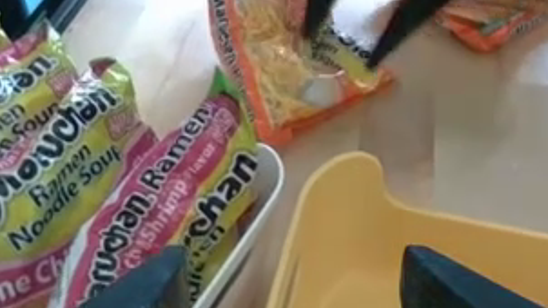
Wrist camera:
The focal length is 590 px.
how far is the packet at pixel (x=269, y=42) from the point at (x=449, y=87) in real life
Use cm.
roughly 13.5 cm
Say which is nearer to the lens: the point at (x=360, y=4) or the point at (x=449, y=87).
the point at (x=449, y=87)
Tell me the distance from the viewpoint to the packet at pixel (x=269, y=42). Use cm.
roughly 38.1 cm
